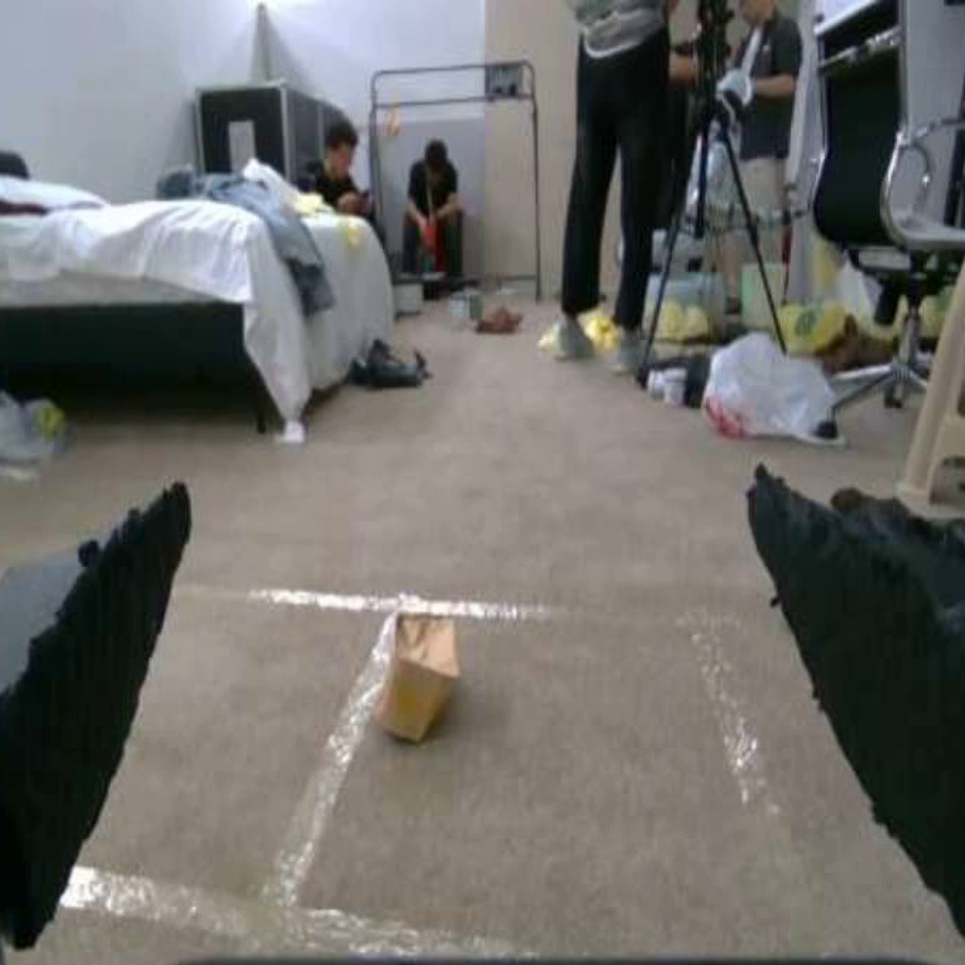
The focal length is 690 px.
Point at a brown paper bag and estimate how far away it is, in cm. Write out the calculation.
Location: (418, 676)
Opposite edges: (387, 673), (457, 683)
Size in pixels = √((457 − 387)² + (683 − 673)²) = 71 px
Actual size ≈ 9.3 cm
Distance = focal length × actual size / size in pixels = 690 × 9.3 / 71 = 90.4 cm
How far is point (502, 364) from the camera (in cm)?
315.4
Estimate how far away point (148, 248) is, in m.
2.250
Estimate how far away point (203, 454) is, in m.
2.094
